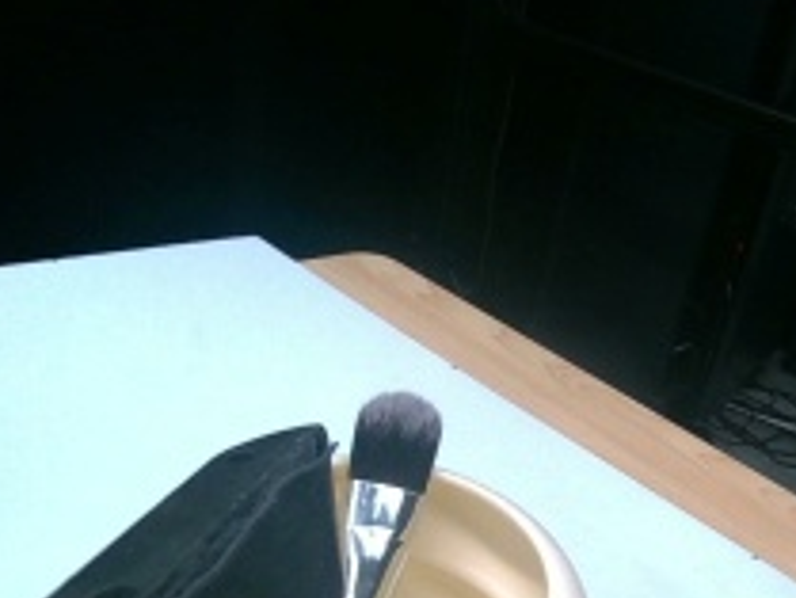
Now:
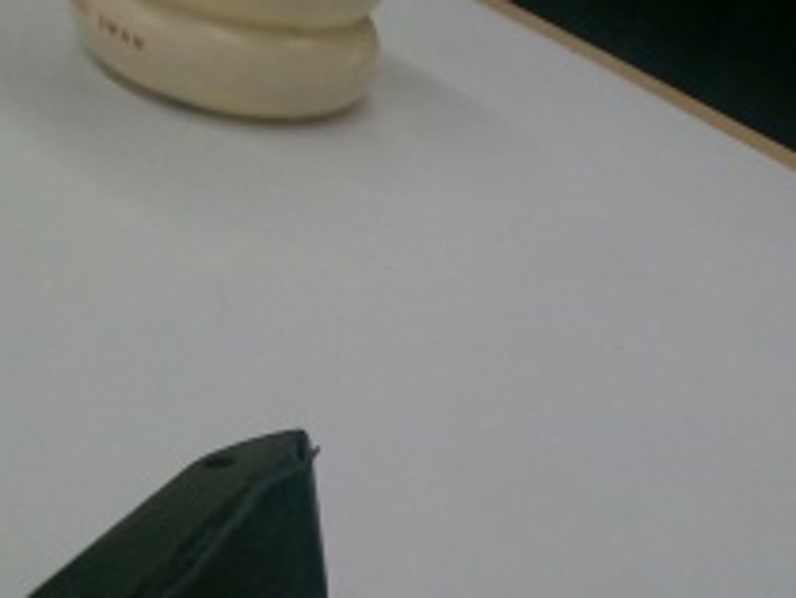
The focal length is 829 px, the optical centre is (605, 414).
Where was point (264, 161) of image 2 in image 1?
out of view
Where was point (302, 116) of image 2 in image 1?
out of view
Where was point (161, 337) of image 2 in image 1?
out of view
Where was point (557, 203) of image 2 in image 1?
out of view
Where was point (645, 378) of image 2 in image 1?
out of view
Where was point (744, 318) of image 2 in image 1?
out of view
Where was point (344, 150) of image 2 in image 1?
out of view
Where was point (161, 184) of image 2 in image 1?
out of view
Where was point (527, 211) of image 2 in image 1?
out of view
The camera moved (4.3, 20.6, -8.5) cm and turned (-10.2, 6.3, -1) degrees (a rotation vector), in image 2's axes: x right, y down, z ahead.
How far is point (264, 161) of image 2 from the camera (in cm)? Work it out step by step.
Match in image 1: out of view, so can't triangulate
Depth by eye: about 27.3 cm
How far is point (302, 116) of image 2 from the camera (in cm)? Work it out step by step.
Match in image 1: out of view, so can't triangulate
Depth by eye: about 29.8 cm
